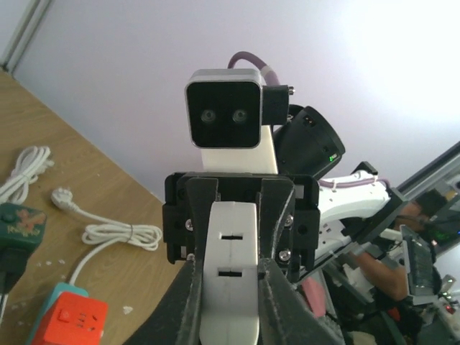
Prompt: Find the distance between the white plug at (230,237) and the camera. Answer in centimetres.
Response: 9.3 centimetres

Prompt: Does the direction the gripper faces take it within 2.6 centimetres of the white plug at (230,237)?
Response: yes

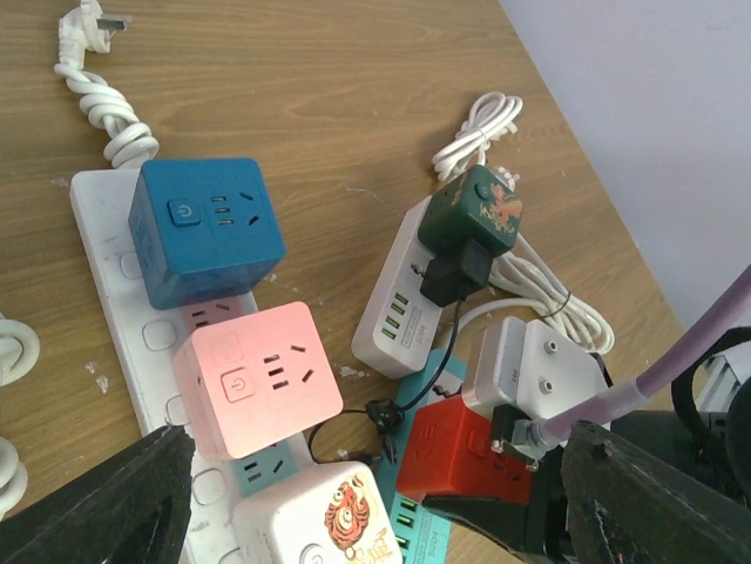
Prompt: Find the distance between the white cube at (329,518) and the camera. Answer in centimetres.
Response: 20.3 centimetres

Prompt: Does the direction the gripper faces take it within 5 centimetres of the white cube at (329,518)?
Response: no

